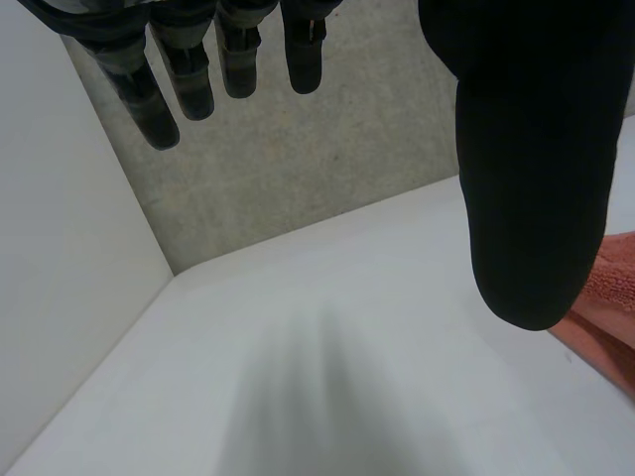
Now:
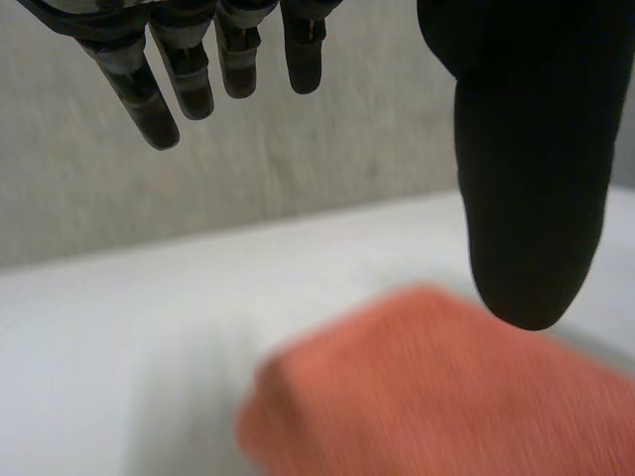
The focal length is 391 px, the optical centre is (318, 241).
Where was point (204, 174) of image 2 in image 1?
[393, 133]
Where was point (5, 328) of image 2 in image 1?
[272, 276]
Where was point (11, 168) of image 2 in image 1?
[240, 158]
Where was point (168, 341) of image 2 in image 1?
[421, 262]
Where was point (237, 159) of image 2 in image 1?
[422, 113]
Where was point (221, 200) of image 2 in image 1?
[411, 157]
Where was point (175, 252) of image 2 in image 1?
[379, 209]
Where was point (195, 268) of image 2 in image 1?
[408, 215]
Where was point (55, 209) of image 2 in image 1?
[274, 188]
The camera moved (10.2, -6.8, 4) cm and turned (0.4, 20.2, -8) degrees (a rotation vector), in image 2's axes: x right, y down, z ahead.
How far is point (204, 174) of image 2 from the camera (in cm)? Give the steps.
Same point in image 1: (393, 133)
Lens distortion: small
With the camera's turn undone = (393, 133) rotated by (-0.4, -20.2, 8) degrees = (268, 139)
Disparity in x = 268 - 204 = 64 px
Pixels from centre = 268 - 318 = -50 px
Depth = (focal length * move right - pixels from centre * move ahead) / disparity = (391 * 10.2 - (-50) * 4) / 64 = (3988.2 - (-200)) / 64 = 4188.2 / 64 = 65.4 cm
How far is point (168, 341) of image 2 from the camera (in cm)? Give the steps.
Same point in image 1: (421, 262)
Lens distortion: small
With the camera's turn undone = (421, 262) rotated by (-0.4, -20.2, 8) degrees = (277, 268)
Disparity in x = 277 - 168 = 109 px
Pixels from centre = 277 - 318 = -41 px
Depth = (focal length * move right - pixels from centre * move ahead) / disparity = (391 * 10.2 - (-41) * 4) / 109 = (3988.2 - (-164)) / 109 = 4152.2 / 109 = 38.1 cm
